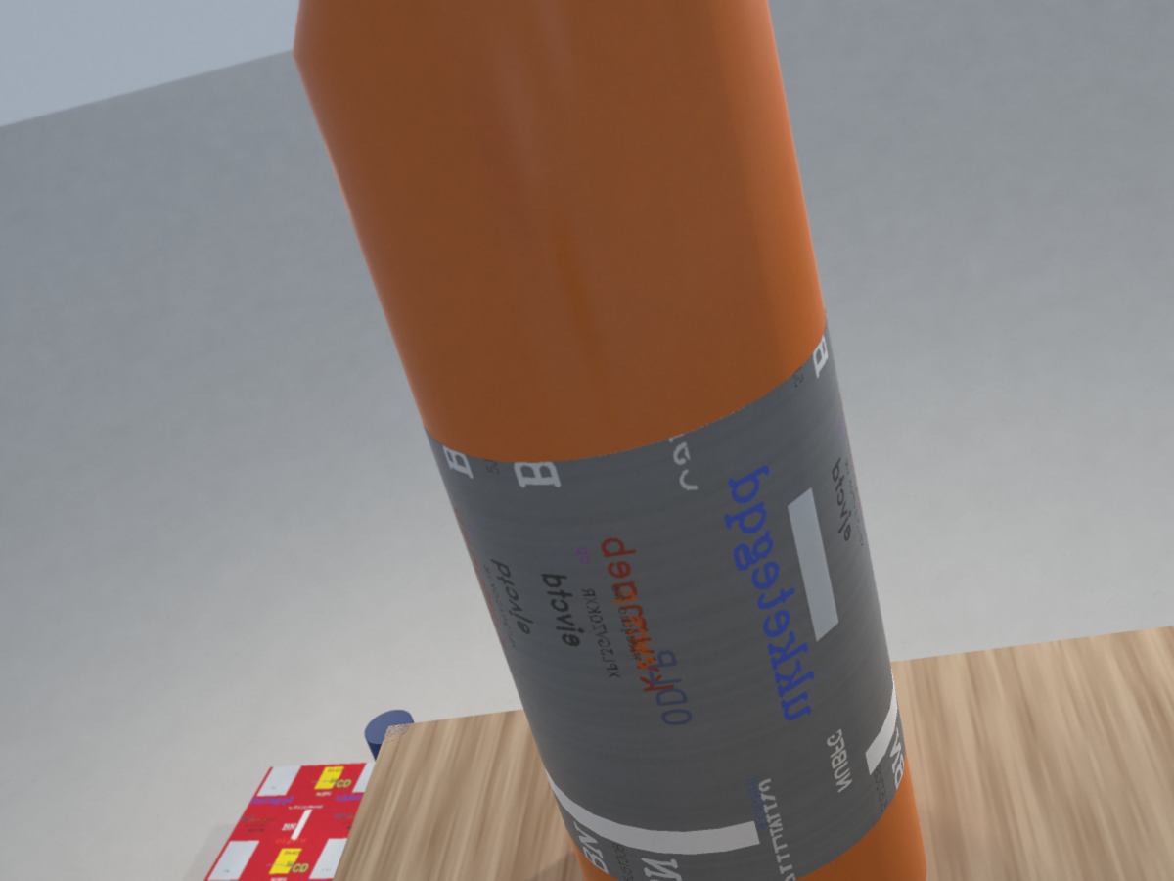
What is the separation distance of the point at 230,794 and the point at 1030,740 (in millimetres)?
740

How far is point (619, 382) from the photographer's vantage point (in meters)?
0.229

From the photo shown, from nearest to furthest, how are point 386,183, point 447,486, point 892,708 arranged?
point 386,183
point 447,486
point 892,708

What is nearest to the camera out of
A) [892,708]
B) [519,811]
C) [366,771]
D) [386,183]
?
[386,183]

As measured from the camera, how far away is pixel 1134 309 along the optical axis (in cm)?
126.8

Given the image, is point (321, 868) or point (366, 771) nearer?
point (321, 868)

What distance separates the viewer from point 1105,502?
39.44 inches

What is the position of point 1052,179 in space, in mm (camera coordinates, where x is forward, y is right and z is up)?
(1629, 590, 330)

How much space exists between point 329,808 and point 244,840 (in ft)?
0.187

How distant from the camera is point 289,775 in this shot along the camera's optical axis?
34.29 inches

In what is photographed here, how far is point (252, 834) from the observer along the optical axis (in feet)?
2.714

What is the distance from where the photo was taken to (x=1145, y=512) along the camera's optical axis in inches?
38.50

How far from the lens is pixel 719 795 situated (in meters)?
0.273

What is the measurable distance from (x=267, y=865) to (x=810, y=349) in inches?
26.06

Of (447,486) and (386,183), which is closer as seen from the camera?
(386,183)

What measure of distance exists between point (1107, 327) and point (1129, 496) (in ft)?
1.000

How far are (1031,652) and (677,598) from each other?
18.6 centimetres

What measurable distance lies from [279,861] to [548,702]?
0.588 m

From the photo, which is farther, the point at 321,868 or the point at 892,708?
the point at 321,868

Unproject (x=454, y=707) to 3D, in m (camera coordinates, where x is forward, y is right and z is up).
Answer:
(0.985, -0.102, -0.204)

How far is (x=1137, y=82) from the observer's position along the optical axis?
6.167 feet

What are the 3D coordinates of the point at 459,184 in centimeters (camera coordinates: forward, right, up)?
(21.5, -2.1, 4.3)

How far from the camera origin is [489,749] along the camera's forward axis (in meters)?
0.415
